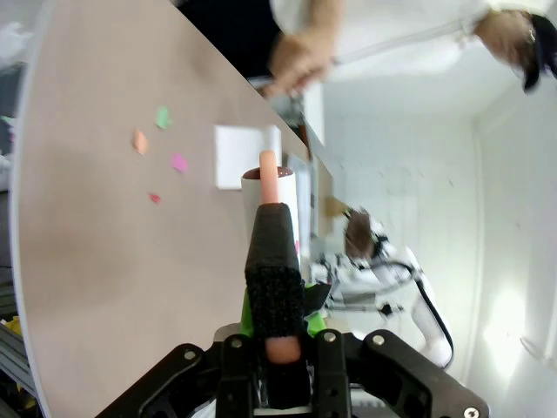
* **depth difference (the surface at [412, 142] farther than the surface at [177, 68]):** 3.69 meters
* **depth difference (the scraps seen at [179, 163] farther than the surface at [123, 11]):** 0.15 meters
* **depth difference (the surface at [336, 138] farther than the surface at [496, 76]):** 1.80 meters
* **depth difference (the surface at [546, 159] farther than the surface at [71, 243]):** 1.77 meters
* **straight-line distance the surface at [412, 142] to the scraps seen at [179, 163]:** 4.29 meters
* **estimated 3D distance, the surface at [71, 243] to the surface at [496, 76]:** 3.71 meters
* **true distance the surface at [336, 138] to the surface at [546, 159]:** 2.87 meters
